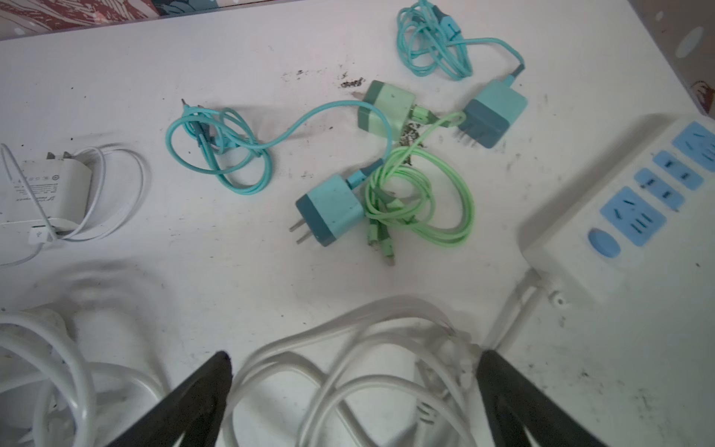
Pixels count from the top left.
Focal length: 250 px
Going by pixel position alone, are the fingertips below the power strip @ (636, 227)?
Yes.

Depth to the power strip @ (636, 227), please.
18.4 centimeters or so.

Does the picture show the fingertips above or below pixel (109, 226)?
In the picture, the fingertips are below pixel (109, 226).

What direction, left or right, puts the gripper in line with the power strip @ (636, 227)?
The power strip @ (636, 227)? right.

